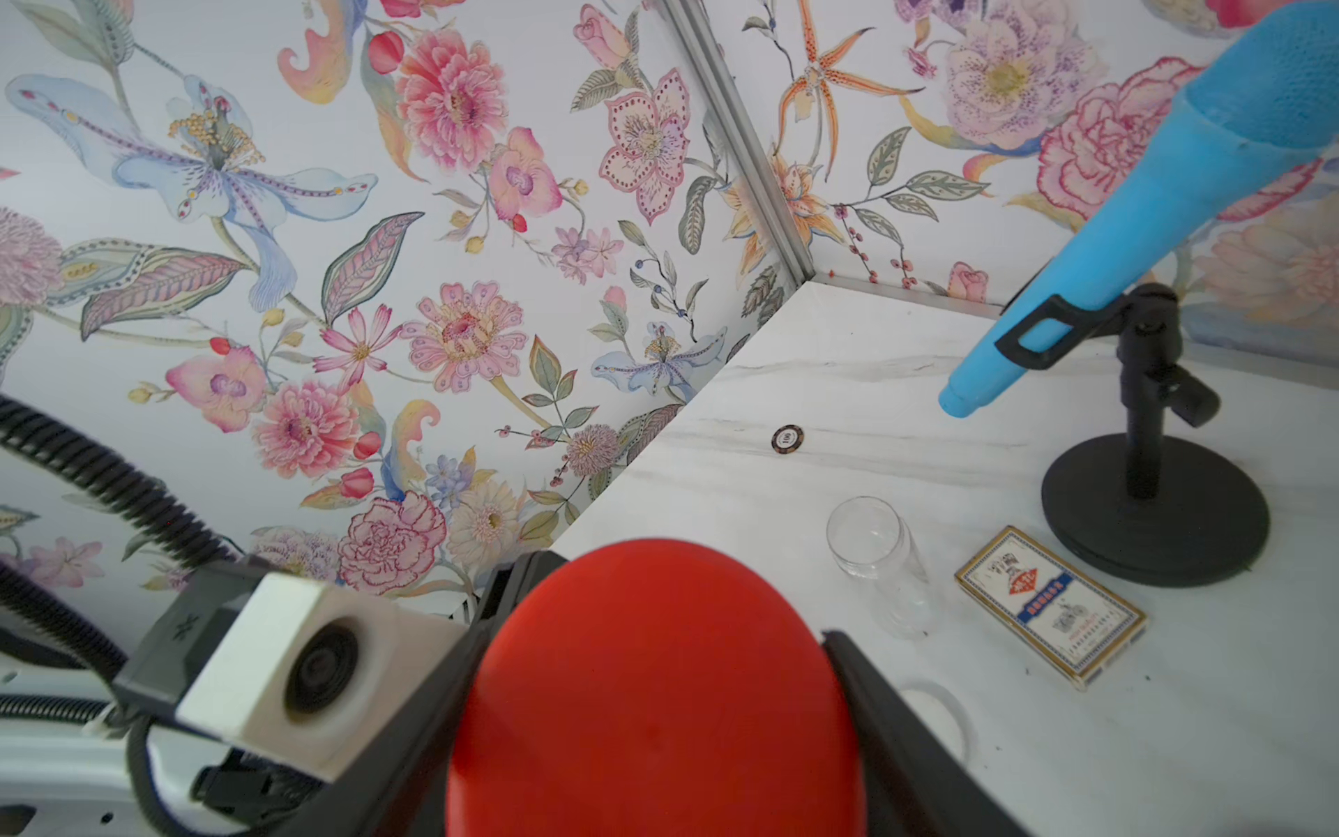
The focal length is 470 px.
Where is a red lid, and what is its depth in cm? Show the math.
Location: (657, 707)
Edges: (473, 688), (839, 688)
Size in pixels = 839 − 473 = 366 px
Real size ≈ 6.1 cm
Depth = focal length × real size ÷ size in pixels = 470 × 6.1 ÷ 366 = 7.8 cm
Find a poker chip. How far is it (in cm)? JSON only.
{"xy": [788, 437], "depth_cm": 58.5}
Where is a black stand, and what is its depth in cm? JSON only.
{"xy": [1155, 510], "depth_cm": 32.6}
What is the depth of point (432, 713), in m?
0.073
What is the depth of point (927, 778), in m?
0.061
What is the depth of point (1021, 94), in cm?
38.4
